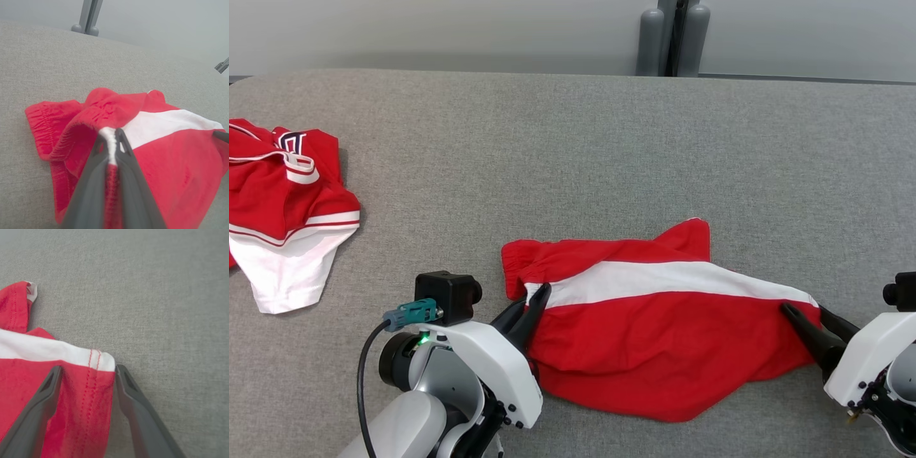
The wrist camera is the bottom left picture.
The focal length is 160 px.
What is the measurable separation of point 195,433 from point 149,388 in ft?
0.110

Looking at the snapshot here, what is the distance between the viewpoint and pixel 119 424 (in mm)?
101

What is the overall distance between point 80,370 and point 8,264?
23.0 centimetres

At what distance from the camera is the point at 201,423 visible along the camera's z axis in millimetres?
90

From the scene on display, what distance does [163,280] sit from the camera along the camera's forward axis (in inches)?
5.19

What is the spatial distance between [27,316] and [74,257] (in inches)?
3.36

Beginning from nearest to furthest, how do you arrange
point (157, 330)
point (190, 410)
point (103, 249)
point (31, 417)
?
point (31, 417) → point (190, 410) → point (157, 330) → point (103, 249)

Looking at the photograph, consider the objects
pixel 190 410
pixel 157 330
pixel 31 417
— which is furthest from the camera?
pixel 157 330

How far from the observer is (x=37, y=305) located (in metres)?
0.164

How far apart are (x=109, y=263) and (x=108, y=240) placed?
0.033 meters

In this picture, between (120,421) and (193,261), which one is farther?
(193,261)

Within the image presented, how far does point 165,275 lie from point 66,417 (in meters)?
0.131

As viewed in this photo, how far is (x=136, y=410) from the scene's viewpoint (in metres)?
0.073

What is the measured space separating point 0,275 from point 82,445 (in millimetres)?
261

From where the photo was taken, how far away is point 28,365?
0.121 m

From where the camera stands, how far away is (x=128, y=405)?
78 millimetres

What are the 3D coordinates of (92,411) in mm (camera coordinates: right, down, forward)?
(-14, 45, 99)

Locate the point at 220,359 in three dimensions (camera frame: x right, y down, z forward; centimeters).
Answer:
(6.1, 1.0, 10.1)

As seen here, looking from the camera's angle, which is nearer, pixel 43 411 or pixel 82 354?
pixel 43 411

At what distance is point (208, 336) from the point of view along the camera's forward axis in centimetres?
10.7

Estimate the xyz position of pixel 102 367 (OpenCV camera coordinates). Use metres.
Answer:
(-0.008, 0.016, 0.106)

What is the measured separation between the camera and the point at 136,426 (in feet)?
0.225

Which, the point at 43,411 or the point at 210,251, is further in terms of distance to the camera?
the point at 210,251
